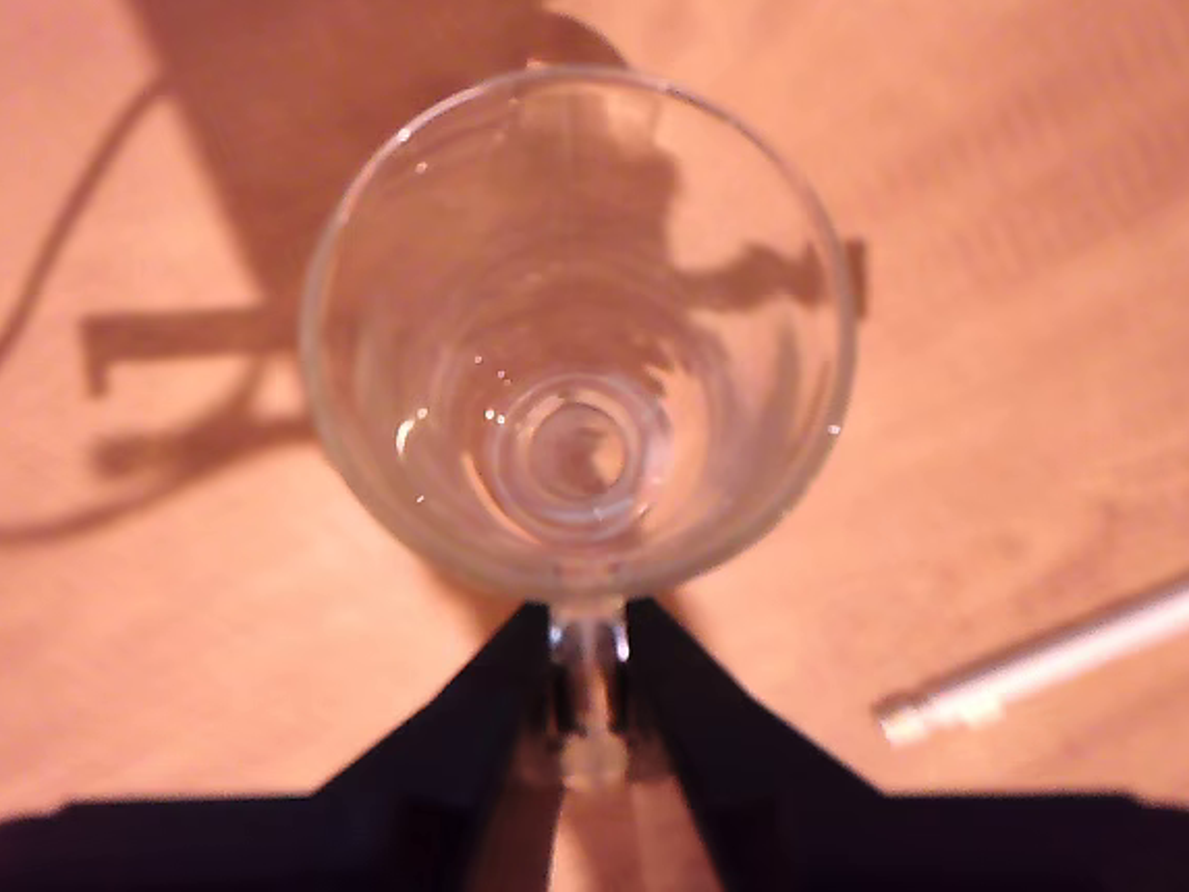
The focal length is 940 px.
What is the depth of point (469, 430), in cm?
14.4
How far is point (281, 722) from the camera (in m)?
0.247
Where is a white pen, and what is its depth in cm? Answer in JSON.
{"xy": [1051, 666], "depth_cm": 25.4}
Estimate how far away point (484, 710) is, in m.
0.094
